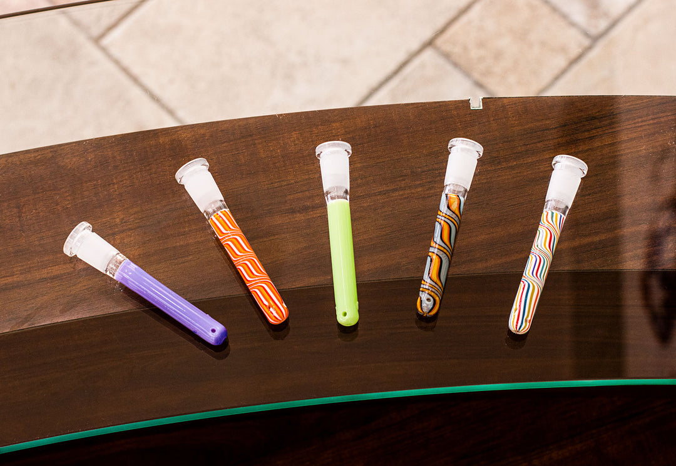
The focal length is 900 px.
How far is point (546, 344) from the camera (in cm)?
52.1
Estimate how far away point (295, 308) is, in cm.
53.3
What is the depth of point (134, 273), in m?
0.528
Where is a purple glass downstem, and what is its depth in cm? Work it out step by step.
Location: (141, 282)
Edges: (70, 234), (225, 340)
Span in pixels = sqrt((225 - 70)^2 + (340 - 234)^2) = 188 px
Physical span: about 11.0 cm
Depth = focal length * physical span / span in pixels = 900 * 11.0 / 188 = 52.7 cm
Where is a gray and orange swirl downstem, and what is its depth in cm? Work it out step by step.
Location: (447, 222)
Edges: (425, 318), (467, 139)
Span in pixels = sqrt((467 - 425)^2 + (318 - 139)^2) = 184 px
Physical span: about 10.8 cm
Depth = focal length * physical span / span in pixels = 900 * 10.8 / 184 = 52.8 cm
